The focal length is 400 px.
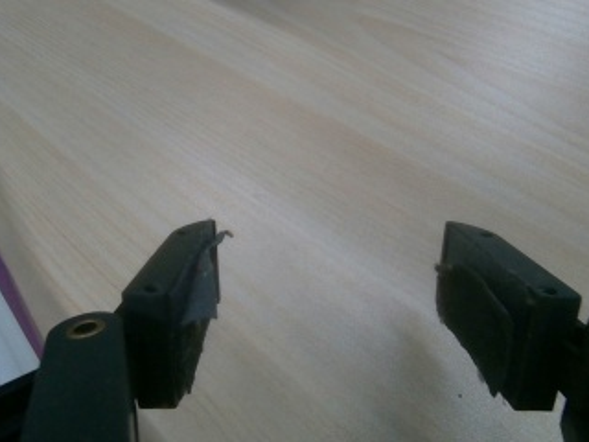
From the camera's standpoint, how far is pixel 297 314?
0.440 feet

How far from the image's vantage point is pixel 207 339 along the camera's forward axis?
5.20 inches

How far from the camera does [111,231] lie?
0.155m

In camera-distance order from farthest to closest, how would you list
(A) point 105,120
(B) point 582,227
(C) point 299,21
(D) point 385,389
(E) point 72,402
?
(C) point 299,21 > (A) point 105,120 > (B) point 582,227 > (D) point 385,389 > (E) point 72,402

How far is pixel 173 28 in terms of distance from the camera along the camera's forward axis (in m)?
0.214

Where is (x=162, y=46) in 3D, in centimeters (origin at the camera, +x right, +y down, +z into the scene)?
(-6.9, -9.1, 20.8)

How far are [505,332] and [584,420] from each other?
16mm

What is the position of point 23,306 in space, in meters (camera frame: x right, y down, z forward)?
(-0.098, 0.031, 0.143)

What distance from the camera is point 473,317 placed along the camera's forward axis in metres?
0.083

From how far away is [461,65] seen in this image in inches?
7.27

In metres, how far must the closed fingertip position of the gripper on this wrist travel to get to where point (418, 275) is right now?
0.044

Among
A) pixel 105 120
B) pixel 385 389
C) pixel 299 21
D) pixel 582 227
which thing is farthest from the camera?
pixel 299 21

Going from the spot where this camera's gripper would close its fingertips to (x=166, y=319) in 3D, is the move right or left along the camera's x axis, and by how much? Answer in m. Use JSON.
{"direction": "left", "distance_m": 0.029}

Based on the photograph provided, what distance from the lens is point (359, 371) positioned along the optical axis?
0.407 feet

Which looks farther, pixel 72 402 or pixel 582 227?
pixel 582 227

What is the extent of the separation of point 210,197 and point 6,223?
8.4 cm

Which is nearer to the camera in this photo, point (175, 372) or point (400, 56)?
point (175, 372)

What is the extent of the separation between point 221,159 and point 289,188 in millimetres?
33

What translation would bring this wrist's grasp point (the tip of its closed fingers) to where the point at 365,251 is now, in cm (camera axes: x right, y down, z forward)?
(1.7, 0.4, 3.1)

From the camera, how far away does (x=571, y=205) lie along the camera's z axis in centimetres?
14.6

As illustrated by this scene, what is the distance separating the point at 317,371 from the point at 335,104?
11.3 cm

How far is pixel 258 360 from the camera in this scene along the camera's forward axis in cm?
12.8

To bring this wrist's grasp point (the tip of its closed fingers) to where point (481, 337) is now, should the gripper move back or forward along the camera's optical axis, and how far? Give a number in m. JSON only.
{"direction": "back", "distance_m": 0.032}

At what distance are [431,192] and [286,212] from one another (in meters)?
0.056

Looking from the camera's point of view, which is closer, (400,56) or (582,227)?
(582,227)

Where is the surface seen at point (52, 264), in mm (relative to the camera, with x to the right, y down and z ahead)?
(-92, 16, 150)

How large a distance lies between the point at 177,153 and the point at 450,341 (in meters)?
0.128
